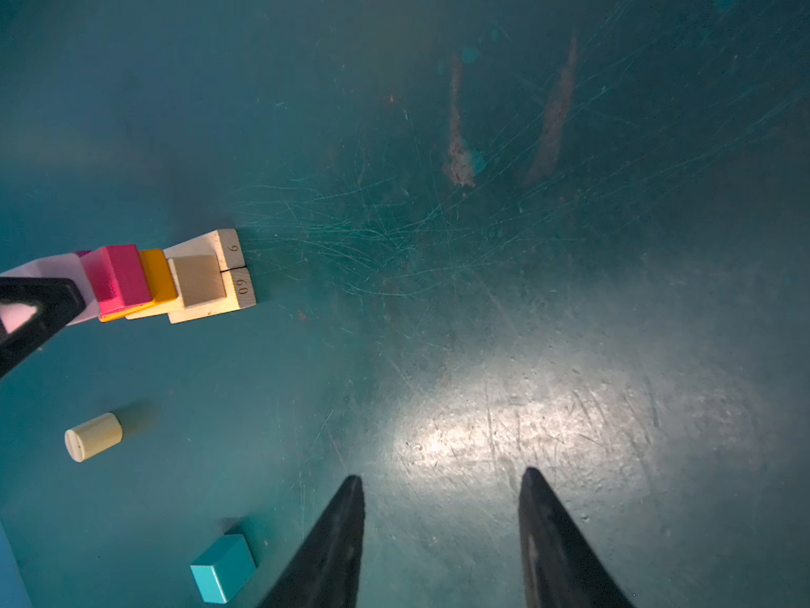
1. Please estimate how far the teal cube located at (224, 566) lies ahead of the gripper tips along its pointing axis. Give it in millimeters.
~97 mm
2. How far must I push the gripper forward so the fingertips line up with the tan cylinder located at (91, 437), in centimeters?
~17 cm
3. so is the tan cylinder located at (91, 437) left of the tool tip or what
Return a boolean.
true
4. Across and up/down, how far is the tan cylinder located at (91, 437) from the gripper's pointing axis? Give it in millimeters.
307 mm left, 168 mm down
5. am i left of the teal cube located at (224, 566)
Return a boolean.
false
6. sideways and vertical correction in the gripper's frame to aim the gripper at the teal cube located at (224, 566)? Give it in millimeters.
162 mm left, 218 mm down
